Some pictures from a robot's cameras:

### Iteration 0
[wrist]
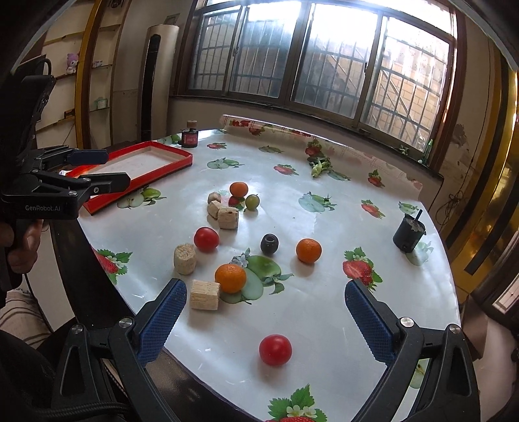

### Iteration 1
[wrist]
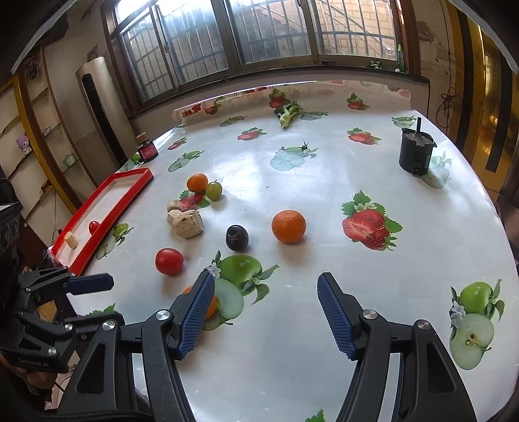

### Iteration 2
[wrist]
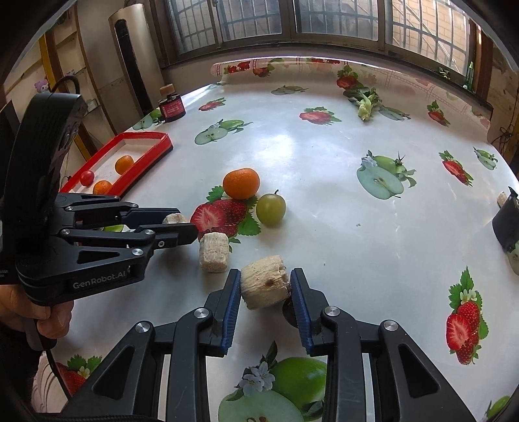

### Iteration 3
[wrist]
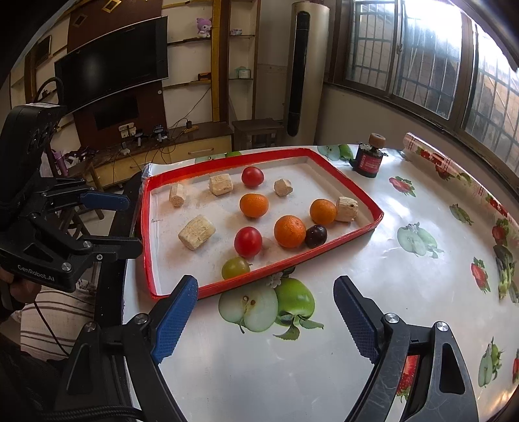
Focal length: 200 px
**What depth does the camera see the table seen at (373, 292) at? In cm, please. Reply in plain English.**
From where the picture was taken, the table seen at (373, 292) is about 18.9 cm away.

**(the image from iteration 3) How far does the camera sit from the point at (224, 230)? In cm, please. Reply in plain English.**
The range from the camera to the point at (224, 230) is 23.9 cm.

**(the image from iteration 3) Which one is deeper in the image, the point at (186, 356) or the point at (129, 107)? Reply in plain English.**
From the camera's viewpoint, the farther of the point at (129, 107) and the point at (186, 356) is the point at (129, 107).

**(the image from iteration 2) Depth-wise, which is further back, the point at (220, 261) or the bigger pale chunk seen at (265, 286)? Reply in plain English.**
Checking the point at (220, 261) against the bigger pale chunk seen at (265, 286), the farther from the camera turns out to be the point at (220, 261).

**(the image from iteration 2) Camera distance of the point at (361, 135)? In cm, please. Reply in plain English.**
The point at (361, 135) is at a depth of 26.0 cm.

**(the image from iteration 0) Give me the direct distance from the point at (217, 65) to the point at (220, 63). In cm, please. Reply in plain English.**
Measured in 3D, the distance from the point at (217, 65) to the point at (220, 63) is 5.2 cm.

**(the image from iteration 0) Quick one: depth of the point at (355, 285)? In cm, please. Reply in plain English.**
Along the camera's viewing axis, the point at (355, 285) is 9.8 cm out.

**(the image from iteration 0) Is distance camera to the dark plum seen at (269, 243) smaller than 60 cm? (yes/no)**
Yes.

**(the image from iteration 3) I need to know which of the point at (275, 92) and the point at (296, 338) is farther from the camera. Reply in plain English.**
Out of the point at (275, 92) and the point at (296, 338), the one further from the camera is the point at (275, 92).

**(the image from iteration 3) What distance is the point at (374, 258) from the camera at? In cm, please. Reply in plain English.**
The z-distance from the camera to the point at (374, 258) is 22.3 cm.

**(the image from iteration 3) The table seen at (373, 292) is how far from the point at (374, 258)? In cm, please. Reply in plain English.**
A string stretched from the point at (374, 258) to the table seen at (373, 292) would measure 5.0 cm.

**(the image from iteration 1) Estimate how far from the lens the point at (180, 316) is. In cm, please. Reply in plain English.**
The point at (180, 316) lies at roughly 7.4 cm from the camera.

